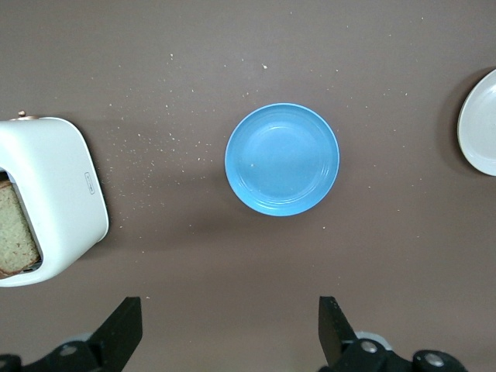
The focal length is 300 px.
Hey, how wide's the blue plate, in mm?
Around 197 mm, I'd say.
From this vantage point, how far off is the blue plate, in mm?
The depth is 532 mm.
